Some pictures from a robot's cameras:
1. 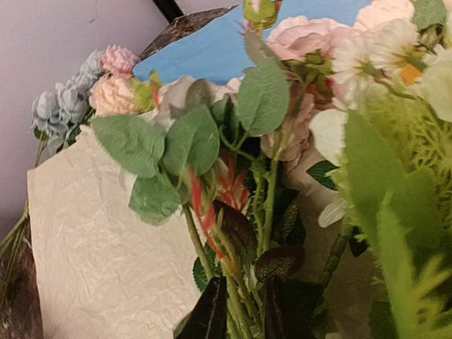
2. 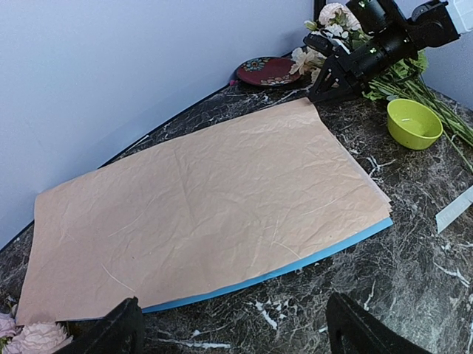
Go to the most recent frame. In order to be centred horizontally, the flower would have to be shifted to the right.
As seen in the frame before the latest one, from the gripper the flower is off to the left.
